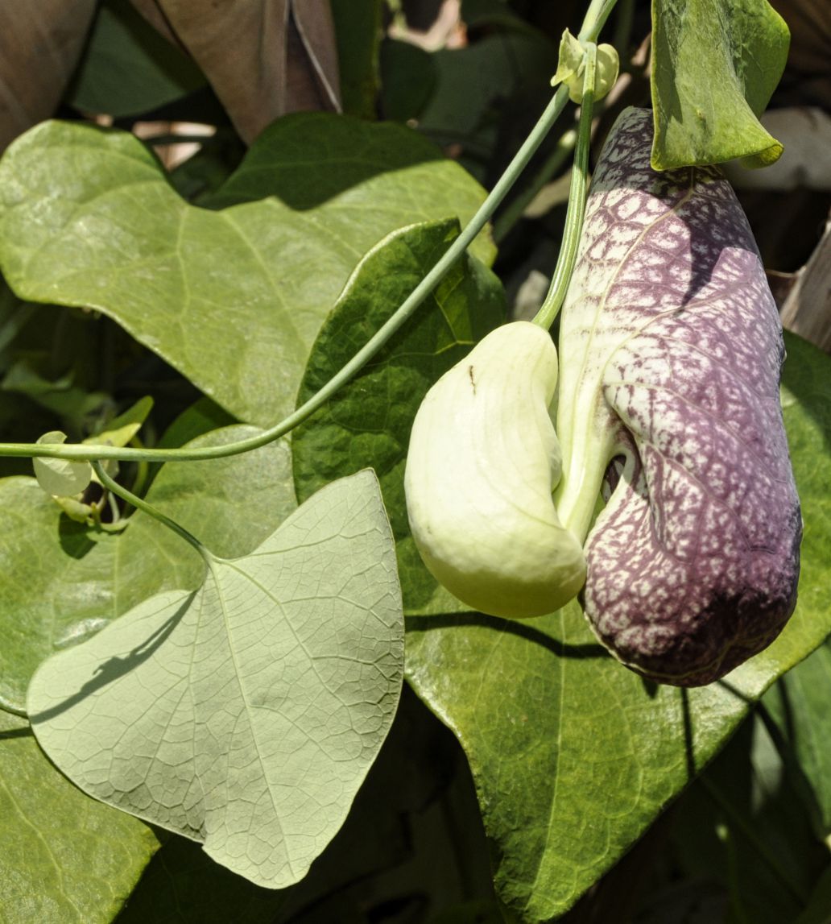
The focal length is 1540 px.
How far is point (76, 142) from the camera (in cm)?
32.2
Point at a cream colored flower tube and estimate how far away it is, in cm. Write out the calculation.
Location: (493, 479)
Endpoints: (488, 335), (502, 615)
Size in pixels = sqrt((502 - 488)**2 + (615 - 335)**2) = 280 px
Physical size ~ 3.9 cm
Distance = focal length * physical size / size in pixels = 1540 * 3.9 / 280 = 21.4 cm
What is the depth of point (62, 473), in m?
0.266
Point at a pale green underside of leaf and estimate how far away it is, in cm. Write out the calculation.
Location: (241, 689)
Endpoints: (113, 804), (394, 553)
Size in pixels = sqrt((394 - 113)**2 + (804 - 553)**2) = 377 px
Physical size ~ 5.9 cm
Distance = focal length * physical size / size in pixels = 1540 * 5.9 / 377 = 24.1 cm
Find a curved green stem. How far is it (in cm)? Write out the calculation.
Location: (575, 201)
Endpoints: (547, 326), (595, 46)
Size in pixels = sqrt((595 - 547)**2 + (326 - 46)**2) = 284 px
Physical size ~ 4.5 cm
Distance = focal length * physical size / size in pixels = 1540 * 4.5 / 284 = 24.4 cm
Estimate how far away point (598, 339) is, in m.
0.233
